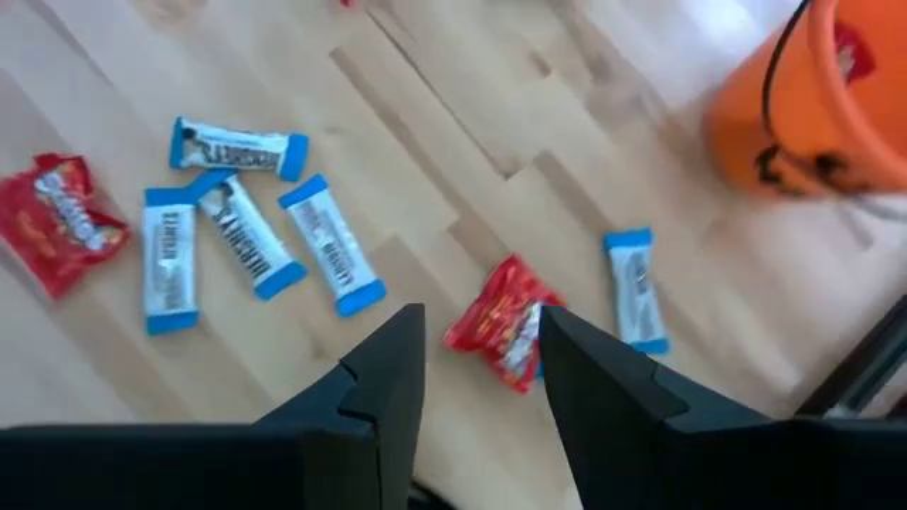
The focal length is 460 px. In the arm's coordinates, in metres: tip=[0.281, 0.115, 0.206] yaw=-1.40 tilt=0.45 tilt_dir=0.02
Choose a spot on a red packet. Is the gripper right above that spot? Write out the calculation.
Red packet: at (61, 234)
Where the gripper would land: (443, 305)
Error right in the picture ≈ -0.240 m
Error up in the picture ≈ 0.043 m
Picture right, in the arm's axes = (cos(yaw), sin(yaw)) = (cos(-1.40), sin(-1.40)) = (0.170, -0.985)
Picture up, in the arm's axes = (-sin(yaw), cos(yaw)) = (0.985, 0.170)
Move = error right · picture right + error up · picture up = -0.240 · (0.170, -0.985) + 0.043 · (0.985, 0.170) = (0.002, 0.244) m
Goal = tip + move = (0.281, 0.115) + (0.002, 0.244) = (0.283, 0.359) m
Distance to move = √(0.002² + 0.244²) = 0.244 m
Lined up (within 0.02 m)? 0.244 ≥ 0.02, so no
